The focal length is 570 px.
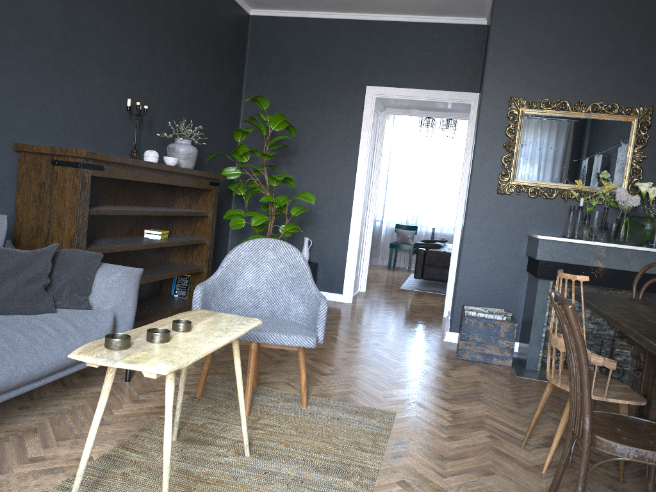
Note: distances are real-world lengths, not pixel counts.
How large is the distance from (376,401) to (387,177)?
304 inches

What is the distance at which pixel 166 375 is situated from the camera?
1.64m

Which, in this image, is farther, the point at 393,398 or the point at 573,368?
the point at 393,398

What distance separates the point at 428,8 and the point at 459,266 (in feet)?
8.52

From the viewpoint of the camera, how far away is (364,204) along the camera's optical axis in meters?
6.63

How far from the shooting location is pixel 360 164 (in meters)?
5.93

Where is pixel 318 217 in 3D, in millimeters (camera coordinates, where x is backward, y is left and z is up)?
(-6107, 100, 404)

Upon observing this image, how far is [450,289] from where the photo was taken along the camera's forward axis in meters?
5.81

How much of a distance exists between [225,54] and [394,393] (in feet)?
12.9

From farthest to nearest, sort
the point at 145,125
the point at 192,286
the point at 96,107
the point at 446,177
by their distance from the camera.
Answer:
the point at 446,177
the point at 192,286
the point at 145,125
the point at 96,107

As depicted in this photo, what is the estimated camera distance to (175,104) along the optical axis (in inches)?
190

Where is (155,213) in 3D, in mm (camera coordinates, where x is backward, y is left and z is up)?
(-3966, 1206, 294)

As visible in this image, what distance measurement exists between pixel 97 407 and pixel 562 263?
3.29 m

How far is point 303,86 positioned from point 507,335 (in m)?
3.44

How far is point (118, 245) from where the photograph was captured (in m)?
3.67

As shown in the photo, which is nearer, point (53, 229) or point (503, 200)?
point (53, 229)

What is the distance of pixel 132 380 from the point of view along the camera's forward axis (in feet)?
9.73

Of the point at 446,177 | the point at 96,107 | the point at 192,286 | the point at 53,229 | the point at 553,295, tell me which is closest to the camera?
the point at 553,295

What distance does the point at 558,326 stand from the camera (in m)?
4.52

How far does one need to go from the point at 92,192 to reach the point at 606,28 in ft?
13.0

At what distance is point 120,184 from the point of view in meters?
4.11

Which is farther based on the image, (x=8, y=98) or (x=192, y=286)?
(x=192, y=286)

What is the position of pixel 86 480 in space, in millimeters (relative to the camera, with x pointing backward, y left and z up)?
(-1939, 823, -768)
